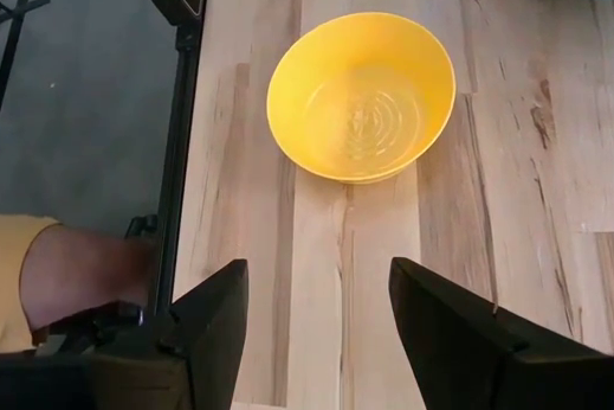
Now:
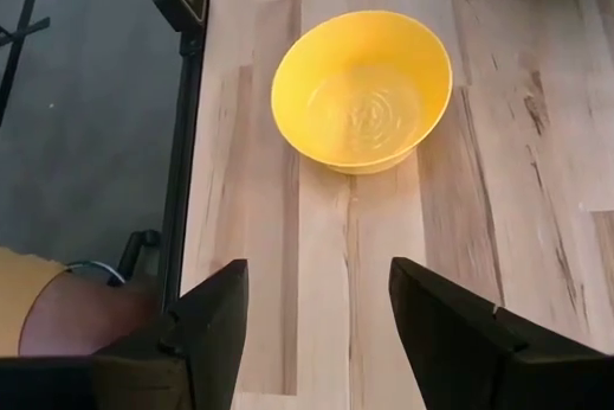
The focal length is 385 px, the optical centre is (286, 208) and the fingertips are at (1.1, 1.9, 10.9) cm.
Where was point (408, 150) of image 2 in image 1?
[408, 163]
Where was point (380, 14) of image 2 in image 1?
[383, 17]
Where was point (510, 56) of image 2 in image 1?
[518, 63]
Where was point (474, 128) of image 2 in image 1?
[477, 138]
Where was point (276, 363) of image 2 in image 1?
[267, 371]
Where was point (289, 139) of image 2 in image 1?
[284, 148]
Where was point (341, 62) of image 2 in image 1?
[341, 64]
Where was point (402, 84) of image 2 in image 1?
[404, 90]
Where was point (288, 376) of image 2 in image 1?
[278, 385]
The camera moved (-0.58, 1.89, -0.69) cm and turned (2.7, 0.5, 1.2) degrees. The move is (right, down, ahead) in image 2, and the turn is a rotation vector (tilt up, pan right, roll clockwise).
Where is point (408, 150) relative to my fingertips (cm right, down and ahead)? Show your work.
Same point in image 1: (408, 163)
Lens distortion: small
Without the rotation = (408, 163) rotated by (-2.7, -0.5, -1.2) degrees = (403, 179)
Shift in y = 179 - 150 = 29 px
Pixels from centre = 179 - 208 = -29 px
Depth = (focal length × move down - pixels from centre × move ahead) / shift = (385 × 1.89 - (-29) × (-0.69)) / 29 = (727.65 - 20.01) / 29 = 707.64 / 29 = 24.4 cm
Right of the camera = (x - centre x) × depth / focal length = (408 - 286) × 24.4 / 385 = 7.7 cm
Down from the camera = (y - centre y) × depth / focal length = (150 - 208) × 24.4 / 385 = -3.7 cm
From the fingertips = (right, down, depth) - fingertips = (7.7, -3.7, 24.4) - (1.1, 1.9, 10.9) = (6.6, -5.6, 13.5) cm
Would the fingertips close on that exact spot? no
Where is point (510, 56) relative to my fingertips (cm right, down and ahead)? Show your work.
Same point in image 1: (518, 63)
Lens distortion: small
Without the rotation = (518, 63) rotated by (-2.7, -0.5, -1.2) degrees = (507, 79)
Shift in y = 79 - 56 = 23 px
Pixels from centre = 79 - 208 = -129 px
Depth = (focal length × move down - pixels from centre × move ahead) / shift = (385 × 1.89 - (-129) × (-0.69)) / 23 = (727.65 - 89.01) / 23 = 638.64 / 23 = 27.8 cm
Right of the camera ≈ 16.4 cm
Down from the camera ≈ -11.1 cm
From the fingertips = (right, down, depth) - fingertips = (16.4, -11.1, 27.8) - (1.1, 1.9, 10.9) = (15.3, -13.0, 16.9) cm
Would the fingertips close on that exact spot? no
